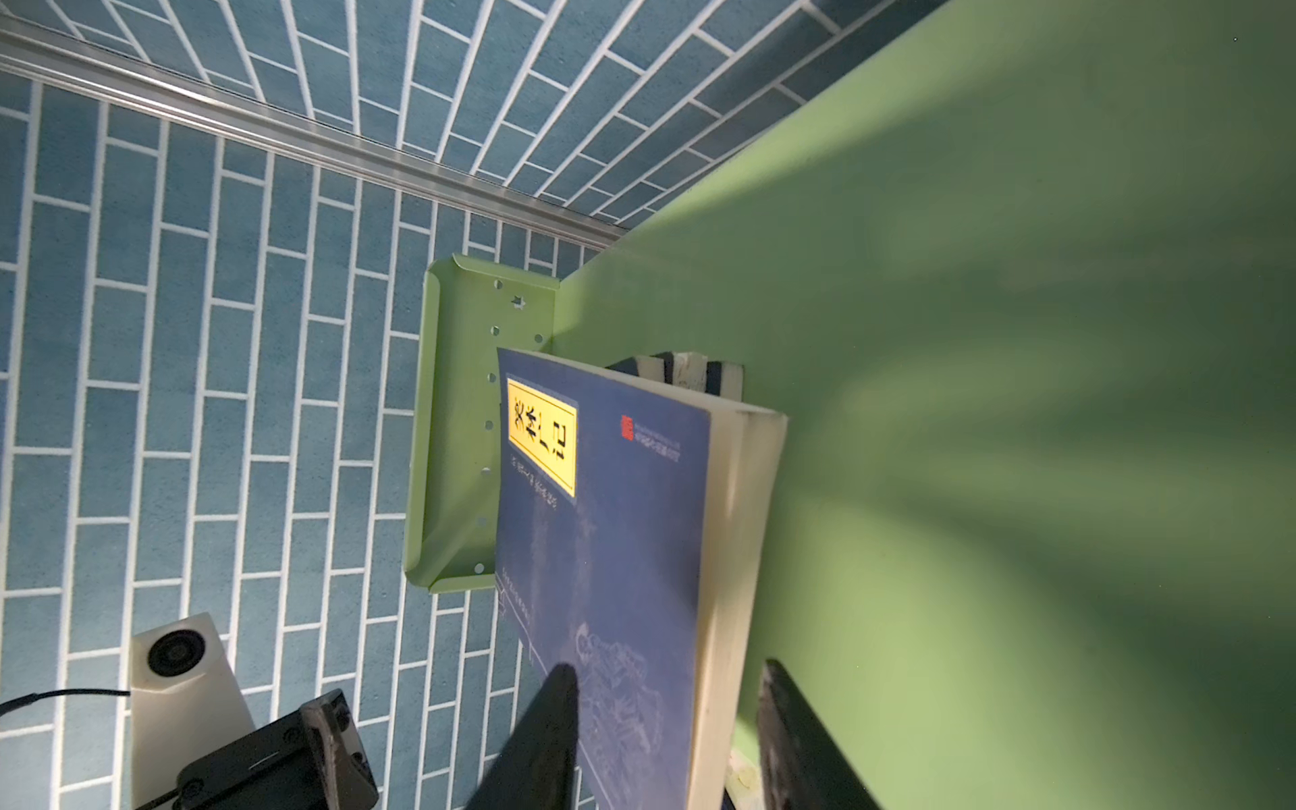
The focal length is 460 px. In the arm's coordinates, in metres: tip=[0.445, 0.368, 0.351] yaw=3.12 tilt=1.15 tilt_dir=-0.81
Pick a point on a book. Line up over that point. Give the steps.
Book: at (636, 465)
Going straight down, the gripper lands at: (701, 675)
Gap right in the image ≈ -0.011 m
Gap up in the image ≈ 0.044 m
Image right, in the arm's axes = (cos(yaw), sin(yaw)) = (cos(3.12), sin(3.12)) = (-1.000, 0.022)
Image up, in the arm's axes = (-sin(yaw), cos(yaw)) = (-0.022, -1.000)
Move = gap right × image right + gap up × image up = -0.011 × (-1.000, 0.022) + 0.044 × (-0.022, -1.000) = (0.010, -0.044) m
Target = tip + move = (0.445, 0.368) + (0.010, -0.044) = (0.455, 0.324) m
Distance to move = √(0.010² + (-0.044)²) = 0.045 m
Lined up before moving (within 0.02 m)? 0.045 ≥ 0.02, so no
